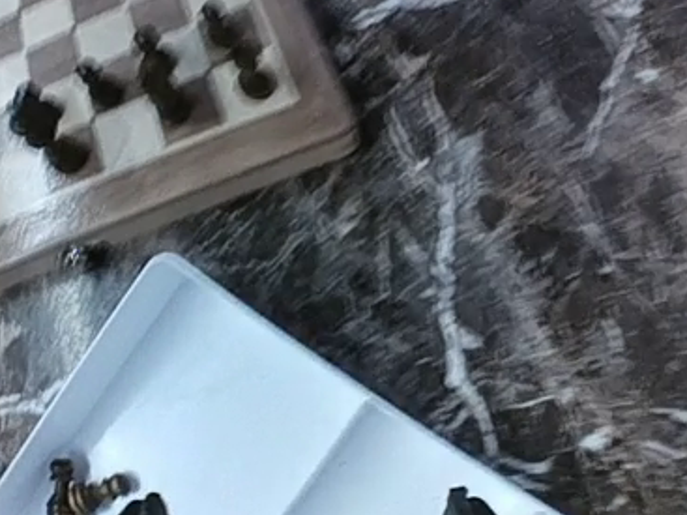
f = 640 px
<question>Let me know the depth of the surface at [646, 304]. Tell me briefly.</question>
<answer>The surface at [646, 304] is at a depth of 27.4 cm.</answer>
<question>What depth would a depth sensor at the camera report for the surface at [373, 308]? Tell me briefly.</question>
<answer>The distance from the camera to the surface at [373, 308] is 28.3 cm.</answer>
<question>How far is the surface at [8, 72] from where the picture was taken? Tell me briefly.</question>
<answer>The surface at [8, 72] lies at roughly 29.8 cm from the camera.</answer>
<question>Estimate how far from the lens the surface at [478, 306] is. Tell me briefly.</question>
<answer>Relative to the camera, the surface at [478, 306] sits at a depth of 28.0 cm.</answer>
